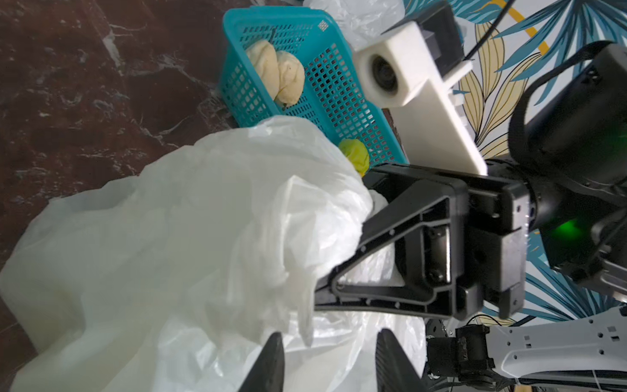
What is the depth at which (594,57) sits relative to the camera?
0.457 feet

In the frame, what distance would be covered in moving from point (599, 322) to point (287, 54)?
55.9 centimetres

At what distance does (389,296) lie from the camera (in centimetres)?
13.7

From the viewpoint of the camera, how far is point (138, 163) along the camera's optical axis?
32.3 cm

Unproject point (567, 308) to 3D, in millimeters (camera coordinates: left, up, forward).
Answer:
(-617, -253, 674)

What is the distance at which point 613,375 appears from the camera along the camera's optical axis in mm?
355

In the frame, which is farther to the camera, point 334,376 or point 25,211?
point 25,211

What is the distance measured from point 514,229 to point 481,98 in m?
0.685

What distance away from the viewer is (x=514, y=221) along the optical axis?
0.415 ft

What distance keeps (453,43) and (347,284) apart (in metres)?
0.122

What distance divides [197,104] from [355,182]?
0.331 m

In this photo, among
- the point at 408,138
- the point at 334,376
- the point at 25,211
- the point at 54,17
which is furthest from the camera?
the point at 54,17

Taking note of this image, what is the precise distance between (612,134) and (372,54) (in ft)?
0.430

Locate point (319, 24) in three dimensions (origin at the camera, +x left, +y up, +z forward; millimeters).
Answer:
(-12, 282, 489)

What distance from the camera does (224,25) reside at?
1.043ft

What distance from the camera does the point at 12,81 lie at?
0.885 ft

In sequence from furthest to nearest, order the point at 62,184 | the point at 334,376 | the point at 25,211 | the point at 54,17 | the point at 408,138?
the point at 54,17 → the point at 62,184 → the point at 25,211 → the point at 408,138 → the point at 334,376

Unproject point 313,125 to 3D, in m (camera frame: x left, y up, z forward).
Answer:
(0.000, 0.037, 0.159)

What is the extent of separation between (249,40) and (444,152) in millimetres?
335

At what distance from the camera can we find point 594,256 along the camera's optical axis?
177 millimetres

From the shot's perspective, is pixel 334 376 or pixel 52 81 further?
pixel 52 81

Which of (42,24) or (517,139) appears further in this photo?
(42,24)

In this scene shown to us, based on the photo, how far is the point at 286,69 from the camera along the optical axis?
1.413 ft
